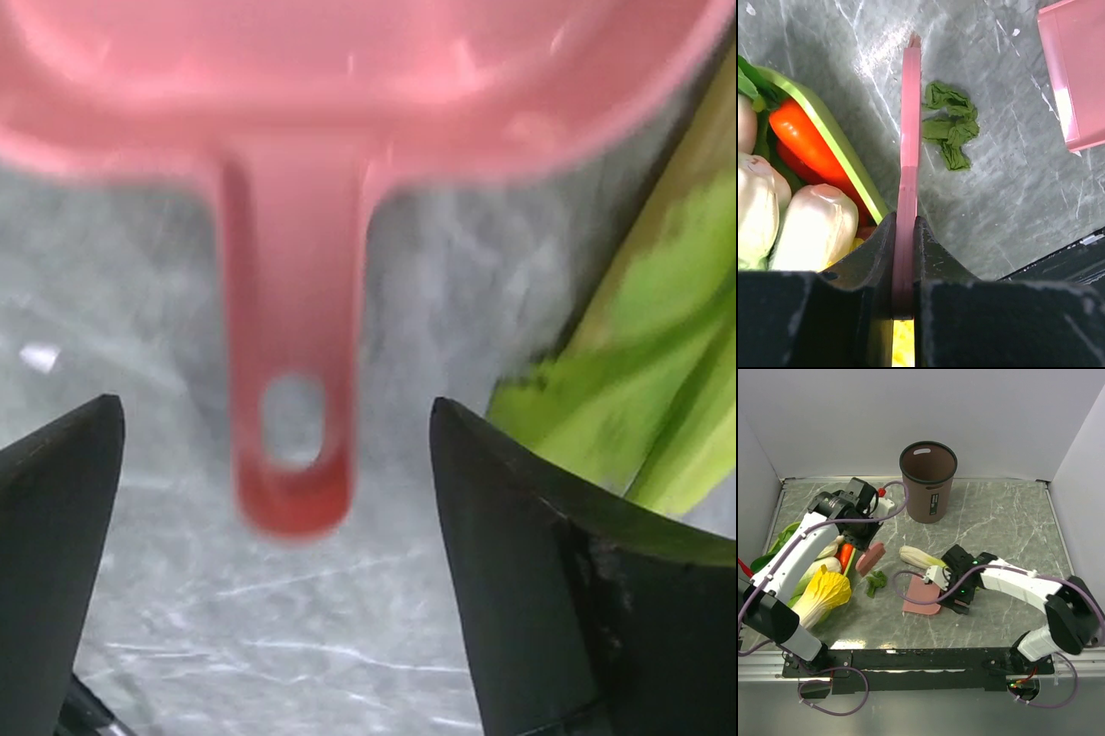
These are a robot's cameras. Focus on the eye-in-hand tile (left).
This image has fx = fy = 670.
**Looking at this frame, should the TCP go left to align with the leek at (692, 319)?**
No.

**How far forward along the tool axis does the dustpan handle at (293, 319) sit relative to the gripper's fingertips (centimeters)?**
Roughly 1.1 cm.

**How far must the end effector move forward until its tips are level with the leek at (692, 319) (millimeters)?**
Roughly 10 mm.

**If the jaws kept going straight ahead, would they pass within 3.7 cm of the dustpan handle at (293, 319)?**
Yes.

